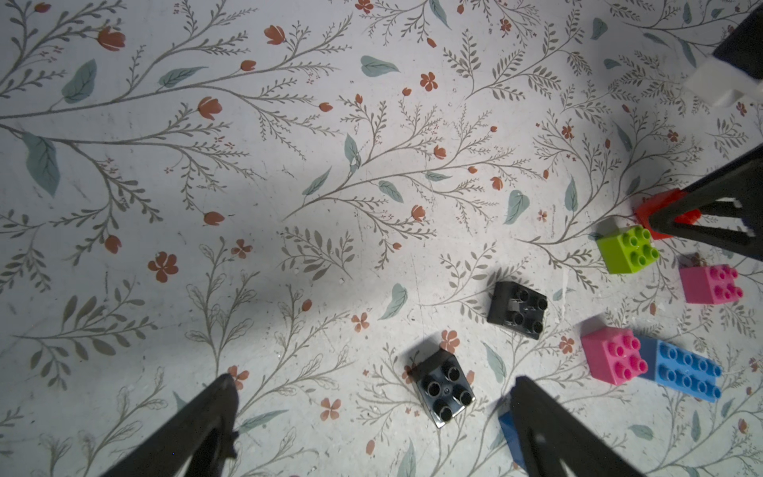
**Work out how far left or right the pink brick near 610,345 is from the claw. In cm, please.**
right: 17.9

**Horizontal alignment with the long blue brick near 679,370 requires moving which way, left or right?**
right

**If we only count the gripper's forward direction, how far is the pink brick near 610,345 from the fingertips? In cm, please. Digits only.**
8.8

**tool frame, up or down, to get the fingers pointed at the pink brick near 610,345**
down

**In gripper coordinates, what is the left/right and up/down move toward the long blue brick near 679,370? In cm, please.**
right: 24.5, then down: 10.1

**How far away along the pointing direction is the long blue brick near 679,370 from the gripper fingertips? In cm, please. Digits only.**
8.7

